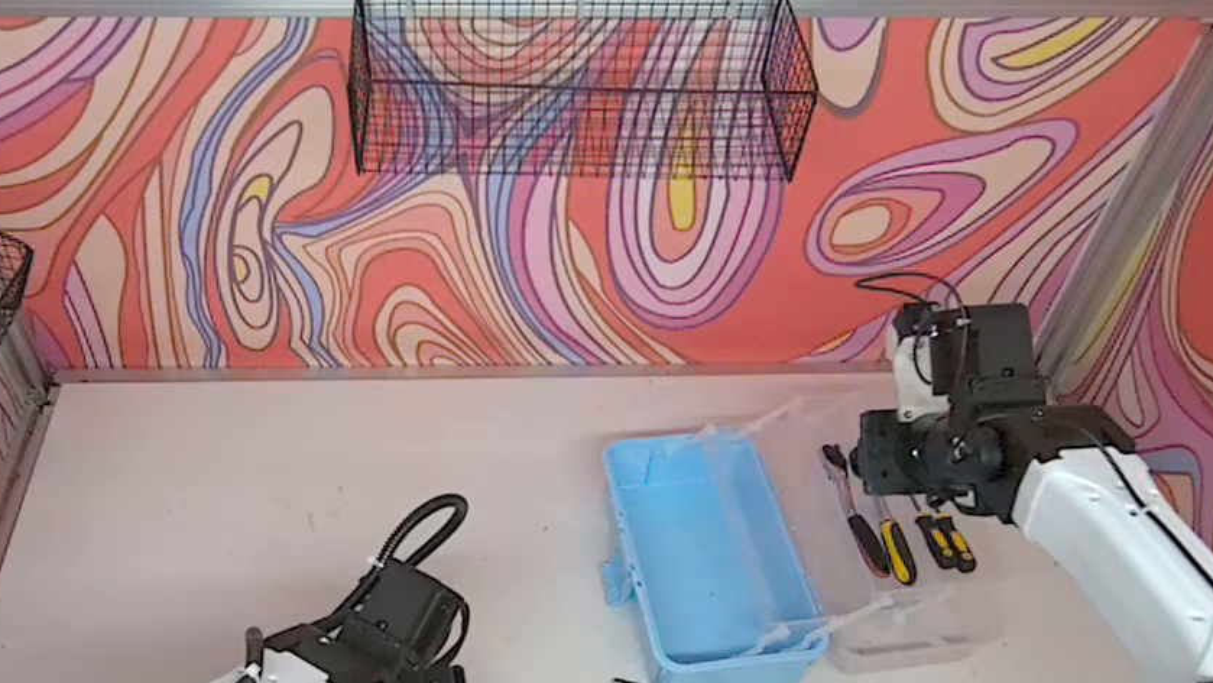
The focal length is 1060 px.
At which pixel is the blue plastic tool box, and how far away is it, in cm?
(716, 596), 104.1 cm
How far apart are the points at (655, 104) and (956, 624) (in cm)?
58.2
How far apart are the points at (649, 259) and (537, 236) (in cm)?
13.1
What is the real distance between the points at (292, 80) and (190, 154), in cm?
13.8
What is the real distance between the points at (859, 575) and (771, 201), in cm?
42.7
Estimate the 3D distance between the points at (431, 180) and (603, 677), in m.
0.531
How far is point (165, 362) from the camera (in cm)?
126.0
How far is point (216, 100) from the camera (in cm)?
101.9
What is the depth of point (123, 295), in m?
1.181
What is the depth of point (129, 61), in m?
0.984
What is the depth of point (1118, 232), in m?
1.119
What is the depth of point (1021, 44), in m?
0.991
